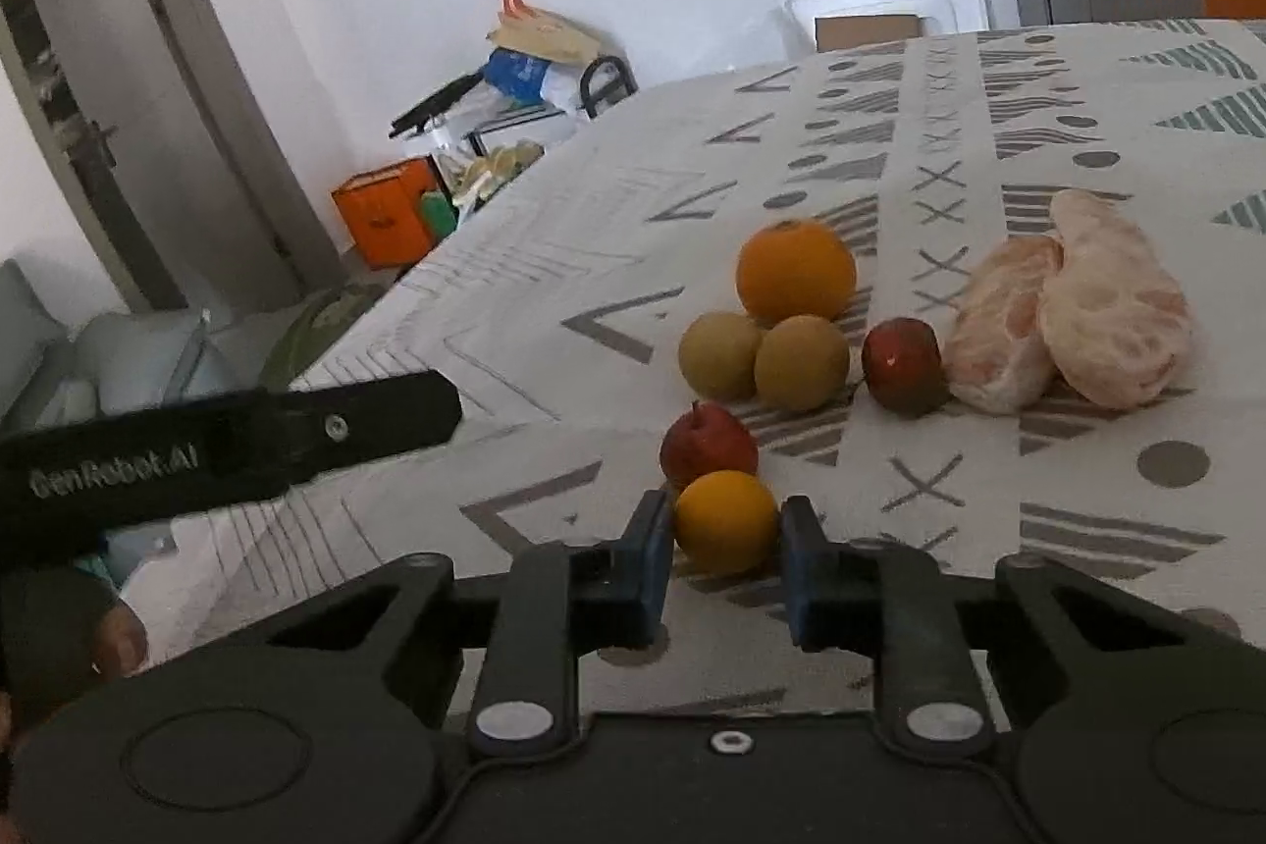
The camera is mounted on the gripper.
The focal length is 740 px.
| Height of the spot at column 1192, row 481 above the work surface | 0.00 m |
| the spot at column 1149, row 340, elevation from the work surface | 0.02 m |
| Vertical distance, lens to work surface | 0.14 m |
